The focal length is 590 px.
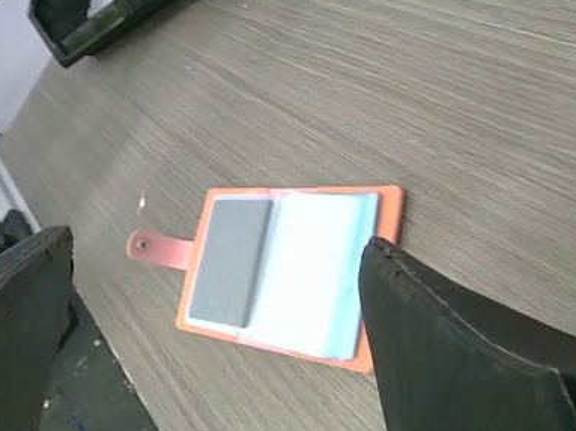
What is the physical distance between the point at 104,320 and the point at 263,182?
0.181m

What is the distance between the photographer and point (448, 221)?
0.323 m

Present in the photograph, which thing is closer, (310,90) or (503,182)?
(503,182)

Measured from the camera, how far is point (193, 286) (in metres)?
0.411

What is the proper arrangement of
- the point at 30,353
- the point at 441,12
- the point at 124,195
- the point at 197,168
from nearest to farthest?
1. the point at 30,353
2. the point at 441,12
3. the point at 197,168
4. the point at 124,195

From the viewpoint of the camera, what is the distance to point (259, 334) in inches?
14.31

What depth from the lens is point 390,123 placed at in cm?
36.3

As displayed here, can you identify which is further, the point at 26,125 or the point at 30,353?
the point at 26,125

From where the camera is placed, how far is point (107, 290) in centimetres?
47.9

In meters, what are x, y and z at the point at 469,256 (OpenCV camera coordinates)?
(0.091, 0.020, 0.310)

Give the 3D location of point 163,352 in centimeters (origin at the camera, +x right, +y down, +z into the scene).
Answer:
(-8.9, 9.7, 42.0)

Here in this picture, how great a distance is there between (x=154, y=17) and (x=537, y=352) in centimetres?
55.6

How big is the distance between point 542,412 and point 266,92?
1.267ft

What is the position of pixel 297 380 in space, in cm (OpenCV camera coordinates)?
(0.4, 9.5, 34.8)

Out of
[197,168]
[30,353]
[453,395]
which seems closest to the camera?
[453,395]

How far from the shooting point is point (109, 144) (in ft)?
1.787

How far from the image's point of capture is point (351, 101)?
386mm

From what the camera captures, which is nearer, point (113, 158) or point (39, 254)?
point (39, 254)

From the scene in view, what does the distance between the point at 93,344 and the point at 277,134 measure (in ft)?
0.739

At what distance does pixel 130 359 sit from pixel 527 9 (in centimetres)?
35.0

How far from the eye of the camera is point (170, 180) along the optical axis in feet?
1.551

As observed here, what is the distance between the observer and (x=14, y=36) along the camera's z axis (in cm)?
69.8

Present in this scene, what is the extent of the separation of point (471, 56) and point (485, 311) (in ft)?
0.910
